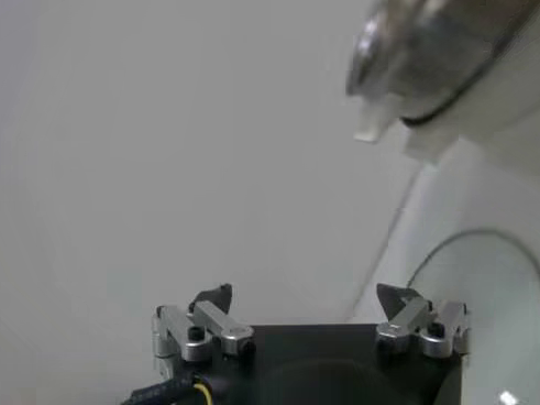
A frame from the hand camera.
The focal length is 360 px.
**Camera-to-steamer at x=481, y=67 range?**
253 mm

**Camera-to-surface at x=496, y=185 range?**
432 mm

**Camera-to-surface at x=351, y=55 range?**
648 mm

**Camera-to-surface at x=349, y=187 range?**
691 mm

**Camera-to-lid at x=492, y=298 range?**
366 mm

**Camera-to-surface at x=239, y=139 range?**
685 mm

